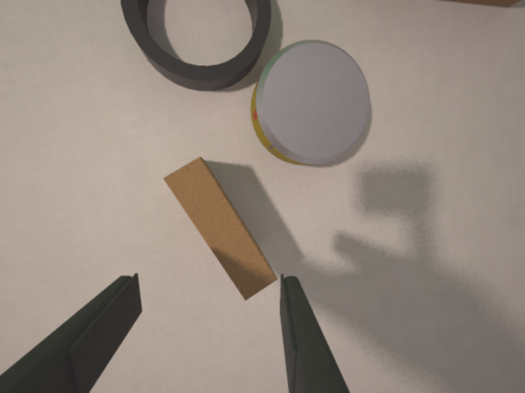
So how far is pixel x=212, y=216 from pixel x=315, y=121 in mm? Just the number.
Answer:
97
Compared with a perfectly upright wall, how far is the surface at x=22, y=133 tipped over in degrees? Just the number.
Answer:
90
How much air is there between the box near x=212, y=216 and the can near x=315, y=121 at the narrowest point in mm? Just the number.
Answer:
44
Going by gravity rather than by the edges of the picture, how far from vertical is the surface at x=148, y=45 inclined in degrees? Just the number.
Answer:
90
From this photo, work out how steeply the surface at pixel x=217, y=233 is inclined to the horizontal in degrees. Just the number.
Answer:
0
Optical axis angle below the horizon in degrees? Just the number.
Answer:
78
